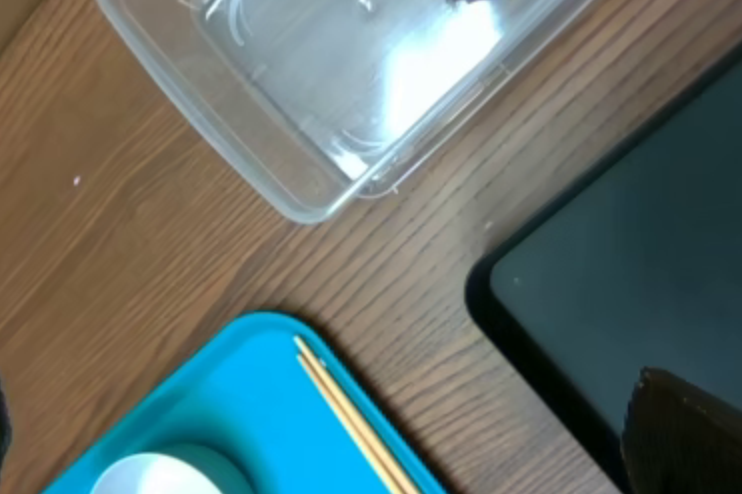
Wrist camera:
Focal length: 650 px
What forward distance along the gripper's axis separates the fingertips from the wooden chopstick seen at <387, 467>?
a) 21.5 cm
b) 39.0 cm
a
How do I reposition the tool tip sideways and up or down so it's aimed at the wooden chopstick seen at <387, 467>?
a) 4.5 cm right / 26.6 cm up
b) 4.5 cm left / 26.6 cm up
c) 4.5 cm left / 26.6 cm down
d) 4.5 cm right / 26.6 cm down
d
